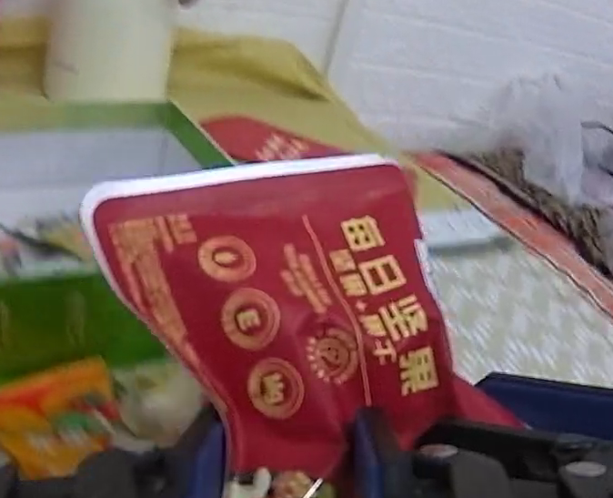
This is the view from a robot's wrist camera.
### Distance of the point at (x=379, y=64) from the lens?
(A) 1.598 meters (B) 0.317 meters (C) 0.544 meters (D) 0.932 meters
(D) 0.932 meters

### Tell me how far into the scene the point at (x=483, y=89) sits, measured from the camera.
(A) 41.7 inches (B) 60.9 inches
(A) 41.7 inches

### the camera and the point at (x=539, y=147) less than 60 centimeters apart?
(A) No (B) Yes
(A) No

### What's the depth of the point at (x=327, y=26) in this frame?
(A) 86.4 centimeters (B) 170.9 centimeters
(A) 86.4 centimeters

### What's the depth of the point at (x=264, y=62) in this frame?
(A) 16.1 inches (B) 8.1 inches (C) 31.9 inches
(C) 31.9 inches

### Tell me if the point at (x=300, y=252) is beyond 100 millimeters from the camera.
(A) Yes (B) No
(A) Yes

